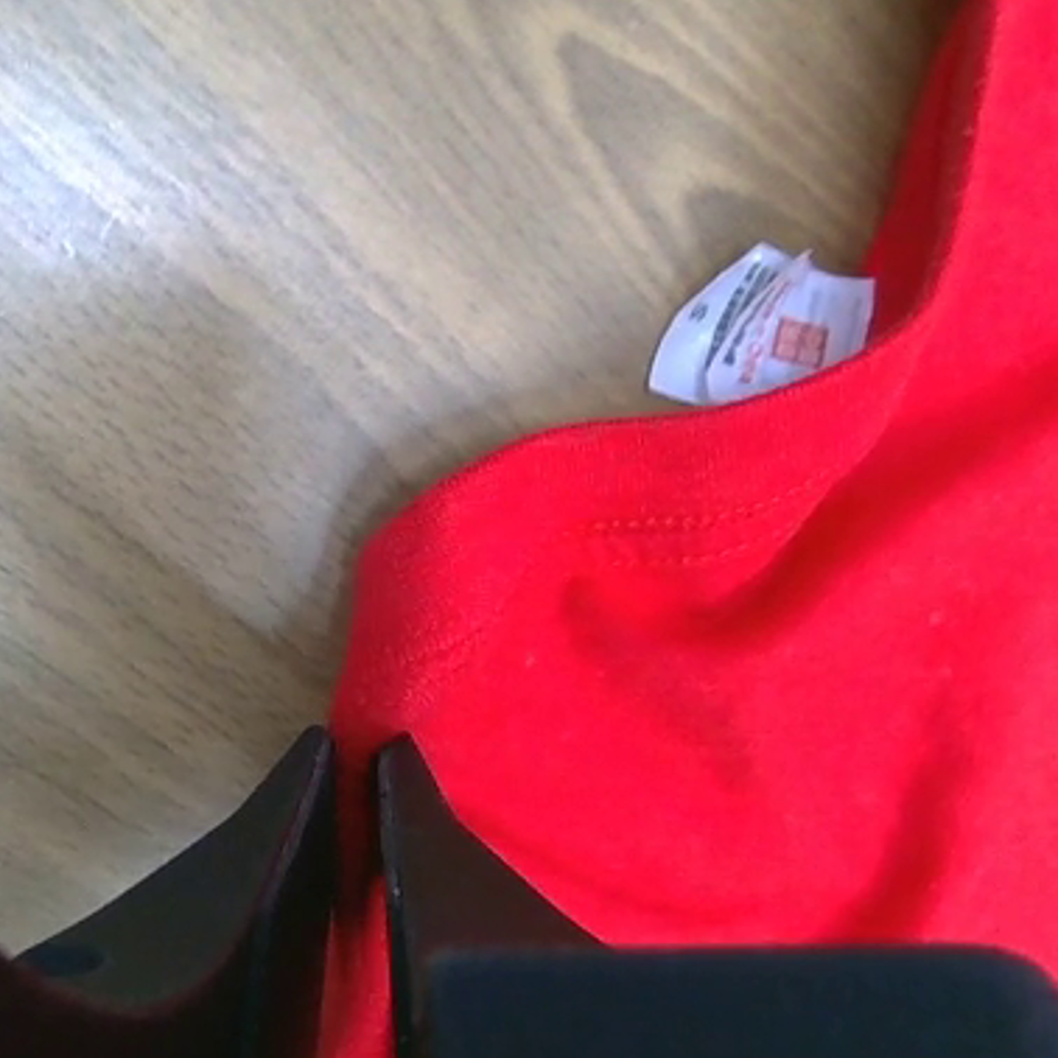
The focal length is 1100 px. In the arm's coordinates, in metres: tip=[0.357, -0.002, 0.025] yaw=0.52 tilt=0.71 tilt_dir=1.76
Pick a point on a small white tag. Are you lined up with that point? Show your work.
Small white tag: pixel (773, 320)
Where the gripper would land if lowered straight down: (350, 757)
Offset right in the picture ≈ 0.065 m
Offset up in the picture ≈ 0.059 m
Picture right, in the arm's axes = (cos(yaw), sin(yaw)) = (cos(0.52), sin(0.52)) = (0.868, 0.497)
Picture up, in the arm's axes = (-sin(yaw), cos(yaw)) = (-0.497, 0.868)
Move = offset right × picture right + offset up × picture up = 0.065 × (0.868, 0.497) + 0.059 × (-0.497, 0.868) = (0.027, 0.084) m
Target = tip + move = (0.357, -0.002) + (0.027, 0.084) = (0.384, 0.082) m
Length of the move = √(0.027² + 0.084²) = 0.088 m
Lined up (within 0.02 m)? 0.088 ≥ 0.02, so no
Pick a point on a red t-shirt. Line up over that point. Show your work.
Red t-shirt: pixel (899, 647)
Where the gripper would land if lowered straight down: (350, 757)
Offset right in the picture ≈ 0.091 m
Offset up in the picture ≈ 0.009 m
Picture right, in the arm's axes = (cos(yaw), sin(yaw)) = (cos(0.52), sin(0.52)) = (0.868, 0.497)
Picture up, in the arm's axes = (-sin(yaw), cos(yaw)) = (-0.497, 0.868)
Move = offset right × picture right + offset up × picture up = 0.091 × (0.868, 0.497) + 0.009 × (-0.497, 0.868) = (0.075, 0.053) m
Target = tip + move = (0.357, -0.002) + (0.075, 0.053) = (0.432, 0.051) m
Length of the move = √(0.075² + 0.053²) = 0.092 m
Lined up before moving (within 0.02 m)? 0.092 ≥ 0.02, so no
